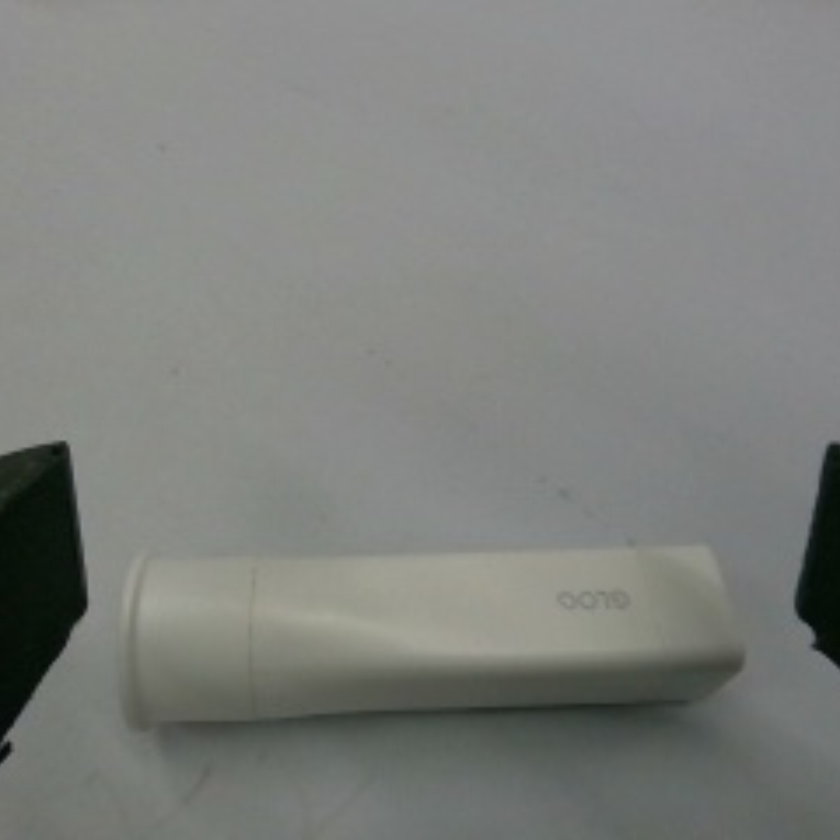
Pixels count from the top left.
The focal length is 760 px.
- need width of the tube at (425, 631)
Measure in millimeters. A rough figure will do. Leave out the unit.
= 23
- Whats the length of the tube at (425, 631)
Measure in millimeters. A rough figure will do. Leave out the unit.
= 87
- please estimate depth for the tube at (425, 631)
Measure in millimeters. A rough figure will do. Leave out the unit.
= 108
